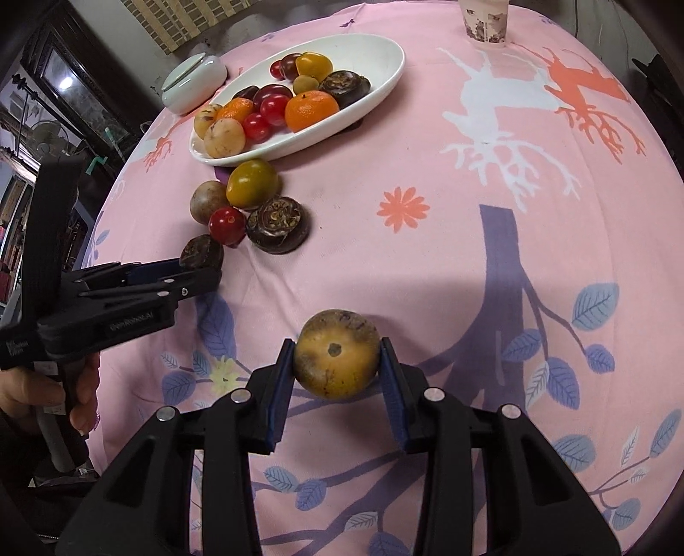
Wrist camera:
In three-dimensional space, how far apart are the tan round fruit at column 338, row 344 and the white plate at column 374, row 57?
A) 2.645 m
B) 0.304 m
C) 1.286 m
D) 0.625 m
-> B
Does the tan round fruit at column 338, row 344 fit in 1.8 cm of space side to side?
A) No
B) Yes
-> A
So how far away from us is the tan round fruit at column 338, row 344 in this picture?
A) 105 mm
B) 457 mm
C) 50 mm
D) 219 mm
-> A
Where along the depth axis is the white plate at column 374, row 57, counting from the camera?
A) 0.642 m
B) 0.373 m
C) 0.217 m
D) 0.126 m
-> C
